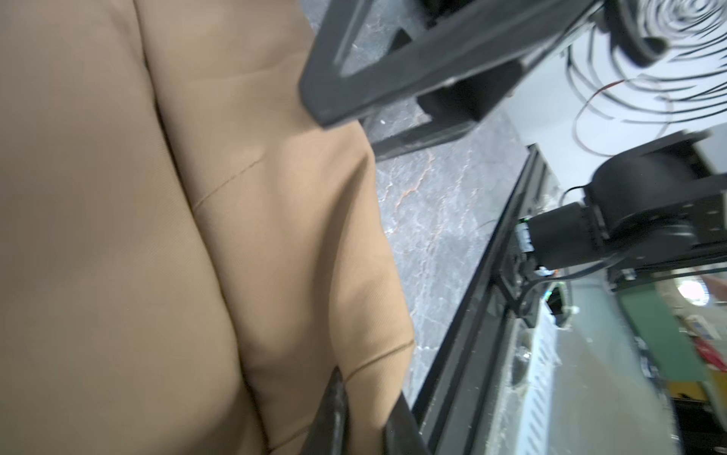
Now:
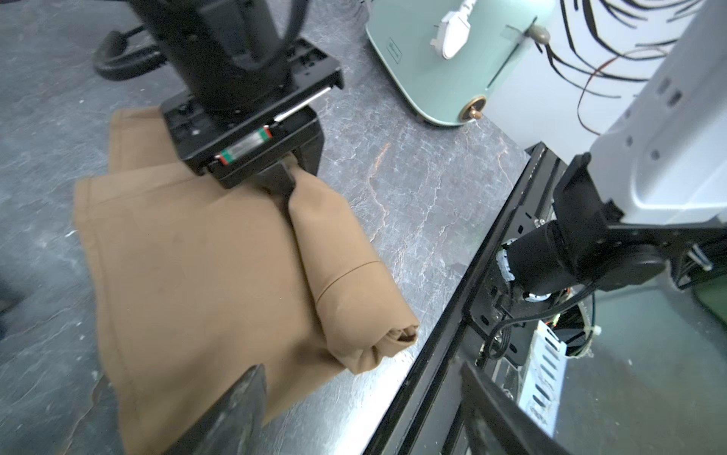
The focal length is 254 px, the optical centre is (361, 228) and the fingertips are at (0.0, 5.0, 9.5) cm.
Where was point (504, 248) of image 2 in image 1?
[523, 222]
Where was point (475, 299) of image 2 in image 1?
[502, 261]
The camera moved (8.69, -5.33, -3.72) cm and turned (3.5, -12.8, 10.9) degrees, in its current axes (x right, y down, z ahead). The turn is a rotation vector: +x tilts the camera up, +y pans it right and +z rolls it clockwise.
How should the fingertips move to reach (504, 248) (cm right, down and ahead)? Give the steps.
Match in image 1: (523, 222)
Lens distortion: small
Corrected for the turn = (523, 222) rotated by (-3.5, 12.8, -10.9) degrees = (613, 195)
Shift in x = 613 - 504 = 109 px
Pixels from centre = 613 - 361 = 252 px
Depth = (focal length · move right - pixels from centre · move ahead) / shift = (254 · 8.69 - 252 · (-3.72)) / 109 = (2207.26 - (-937.44)) / 109 = 3144.7 / 109 = 28.9 cm
Right of the camera = (x - centre x) · depth / focal length = (504 - 361) · 28.9 / 254 = 16.3 cm
Down from the camera = (y - centre y) · depth / focal length = (248 - 228) · 28.9 / 254 = 2.3 cm
From the fingertips = (right, down, depth) - fingertips = (16.3, 2.3, 28.9) - (0.0, 5.0, 9.5) = (16.3, -2.7, 19.4) cm
Would the fingertips close on that exact spot? no
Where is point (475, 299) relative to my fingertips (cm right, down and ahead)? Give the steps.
Match in image 1: (502, 261)
Lens distortion: small
Corrected for the turn = (502, 261) rotated by (-3.5, 12.8, -10.9) degrees = (596, 246)
Shift in x = 596 - 475 = 121 px
Pixels from centre = 596 - 361 = 235 px
Depth = (focal length · move right - pixels from centre · move ahead) / shift = (254 · 8.69 - 235 · (-3.72)) / 121 = (2207.26 - (-874.2)) / 121 = 3081.46 / 121 = 25.5 cm
Right of the camera ≈ 11.4 cm
Down from the camera ≈ 6.7 cm
From the fingertips = (right, down, depth) - fingertips = (11.4, 6.7, 25.5) - (0.0, 5.0, 9.5) = (11.4, 1.7, 16.0) cm
Would the fingertips close on that exact spot? no
